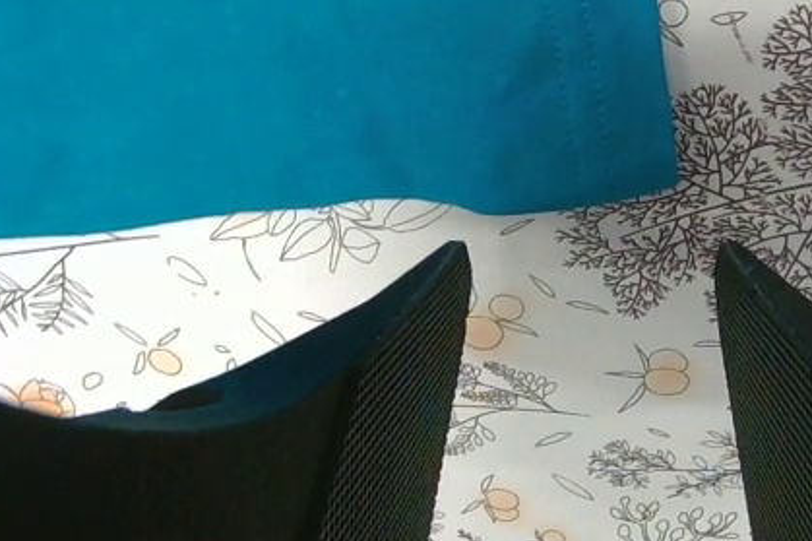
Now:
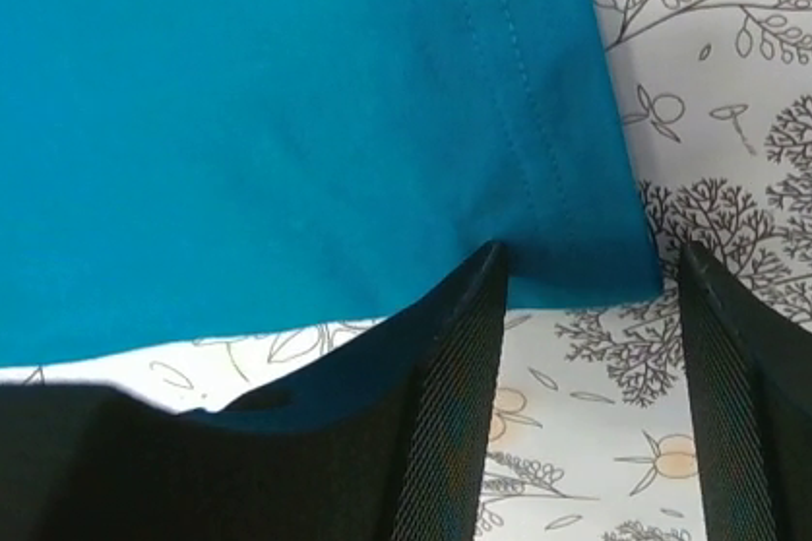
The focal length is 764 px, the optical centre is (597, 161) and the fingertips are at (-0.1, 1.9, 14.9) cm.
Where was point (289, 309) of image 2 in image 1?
[325, 185]
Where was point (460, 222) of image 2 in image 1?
[493, 100]
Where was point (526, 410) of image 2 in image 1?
[523, 317]
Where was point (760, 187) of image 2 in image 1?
[755, 94]
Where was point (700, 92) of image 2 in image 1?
out of view
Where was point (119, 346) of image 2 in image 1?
[155, 217]
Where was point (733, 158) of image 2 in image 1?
[731, 64]
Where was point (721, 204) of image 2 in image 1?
[719, 111]
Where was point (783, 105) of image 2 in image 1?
[780, 13]
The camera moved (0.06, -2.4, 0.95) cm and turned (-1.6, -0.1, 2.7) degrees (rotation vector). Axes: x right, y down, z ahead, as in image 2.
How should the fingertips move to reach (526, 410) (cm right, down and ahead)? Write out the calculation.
In image 1: (523, 317)
Lens distortion: small
Corrected for the turn = (523, 317) rotated by (1.6, 0.1, -2.7) degrees = (532, 298)
Parallax in y = 298 - 410 = -112 px
Pixels from centre = 298 - 161 = 137 px
Depth = (focal length * move down - pixels from centre * move ahead) / parallax = (764 * (-2.4) - 137 * 0.95) / (-112) = (-1833.6 - 130.15) / (-112) = -1963.75 / (-112) = 17.5 cm
Right of the camera = (x - centre x) * depth / focal length = (526 - 597) * 17.5 / 764 = -1.6 cm
Down from the camera = (y - centre y) * depth / focal length = (410 - 161) * 17.5 / 764 = 5.7 cm
From the fingertips = (right, down, depth) - fingertips = (-1.6, 5.7, 17.5) - (-0.1, 1.9, 14.9) = (-1.5, 3.8, 2.6) cm
Would closing now pinch that exact spot? no
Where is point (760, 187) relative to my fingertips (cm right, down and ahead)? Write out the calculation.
In image 1: (755, 94)
Lens distortion: small
Corrected for the turn = (755, 94) rotated by (1.6, 0.1, -2.7) degrees = (753, 65)
Parallax in y = 65 - 187 = -122 px
Pixels from centre = 65 - 161 = -96 px
Depth = (focal length * move down - pixels from centre * move ahead) / parallax = (764 * (-2.4) - (-96) * 0.95) / (-122) = (-1833.6 - (-91.2)) / (-122) = -1742.4 / (-122) = 14.3 cm
Right of the camera = (x - centre x) * depth / focal length = (760 - 597) * 14.3 / 764 = 3.1 cm
Down from the camera = (y - centre y) * depth / focal length = (187 - 161) * 14.3 / 764 = 0.5 cm
From the fingertips = (right, down, depth) - fingertips = (3.1, 0.5, 14.3) - (-0.1, 1.9, 14.9) = (3.2, -1.4, -0.6) cm
Would closing now pinch that exact spot? maybe
